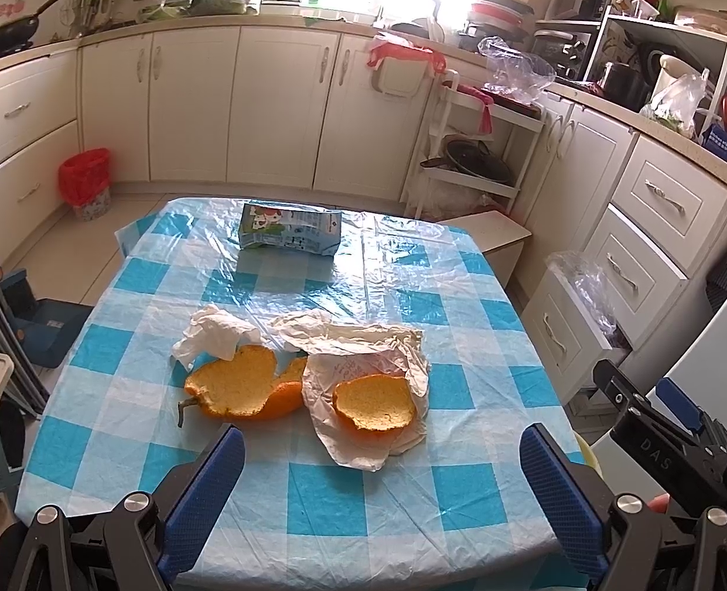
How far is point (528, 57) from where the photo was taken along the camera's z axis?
87.0cm

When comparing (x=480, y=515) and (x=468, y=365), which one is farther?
(x=468, y=365)

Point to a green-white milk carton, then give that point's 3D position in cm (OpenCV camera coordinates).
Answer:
[292,227], at (-8.4, -8.1, 41.8)

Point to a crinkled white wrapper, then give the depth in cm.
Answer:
(365,337), 33.6 cm

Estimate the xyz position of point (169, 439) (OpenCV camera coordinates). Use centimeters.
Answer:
(-15.1, 10.6, 23.2)

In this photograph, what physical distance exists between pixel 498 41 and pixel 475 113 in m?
0.290

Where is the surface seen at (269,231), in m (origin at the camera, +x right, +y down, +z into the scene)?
(-0.111, -0.077, 0.414)

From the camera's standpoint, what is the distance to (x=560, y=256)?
0.823 m

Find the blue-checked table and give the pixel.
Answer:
(324, 510)

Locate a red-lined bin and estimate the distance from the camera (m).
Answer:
(85, 181), 1.059 m

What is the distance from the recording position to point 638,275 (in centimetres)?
66.4

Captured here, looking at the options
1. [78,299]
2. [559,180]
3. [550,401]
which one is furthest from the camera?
[559,180]

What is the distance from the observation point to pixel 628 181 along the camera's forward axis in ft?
2.296

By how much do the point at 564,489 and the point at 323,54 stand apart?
1.400m

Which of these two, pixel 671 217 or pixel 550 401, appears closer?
pixel 550 401

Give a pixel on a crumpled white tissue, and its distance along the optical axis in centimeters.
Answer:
(213, 334), 26.8 centimeters

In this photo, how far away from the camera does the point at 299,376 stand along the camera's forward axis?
11.66 inches

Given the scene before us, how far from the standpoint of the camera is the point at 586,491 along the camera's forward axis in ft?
0.228

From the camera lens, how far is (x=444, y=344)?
37.5 centimetres

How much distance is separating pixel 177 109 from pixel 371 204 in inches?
36.05

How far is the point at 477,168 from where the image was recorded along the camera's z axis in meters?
1.222

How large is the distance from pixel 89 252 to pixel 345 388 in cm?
125.1
